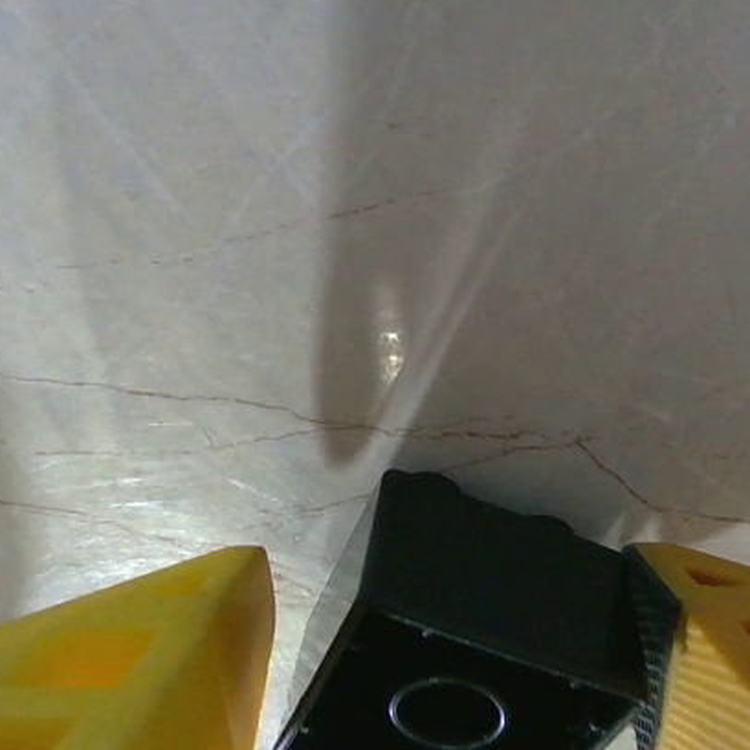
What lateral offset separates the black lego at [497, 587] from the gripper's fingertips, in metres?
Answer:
Compared with the fingertips, the black lego at [497, 587] sits off to the side by 0.005 metres to the right.
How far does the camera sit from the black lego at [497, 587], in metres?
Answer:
Relative to the camera, the black lego at [497, 587] sits at a depth of 0.075 metres.
